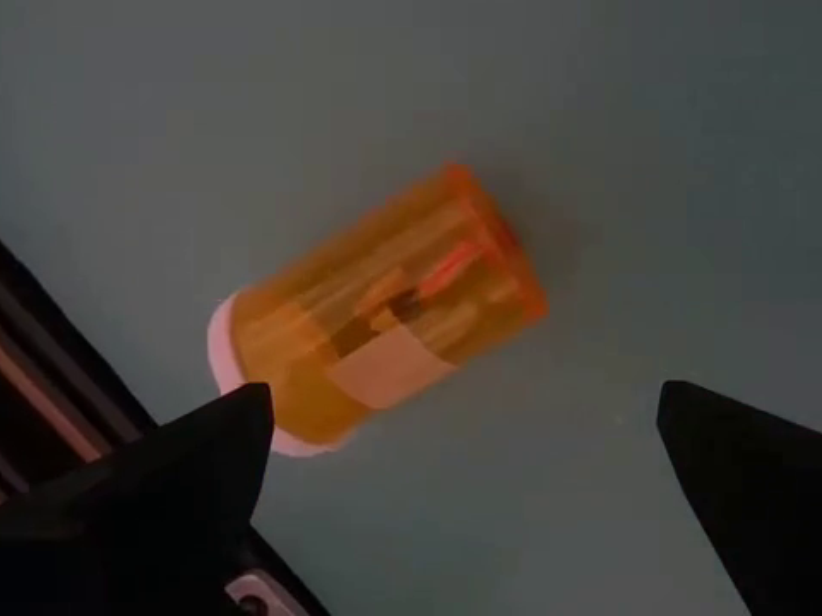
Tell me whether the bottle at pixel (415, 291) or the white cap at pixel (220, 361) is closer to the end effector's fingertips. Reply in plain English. It's the bottle.
